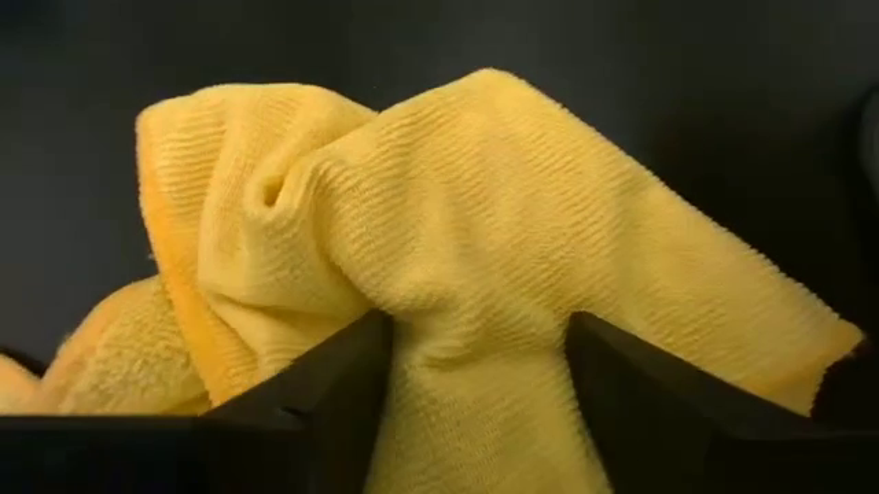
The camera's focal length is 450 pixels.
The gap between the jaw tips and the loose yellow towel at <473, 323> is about 1.6 cm.
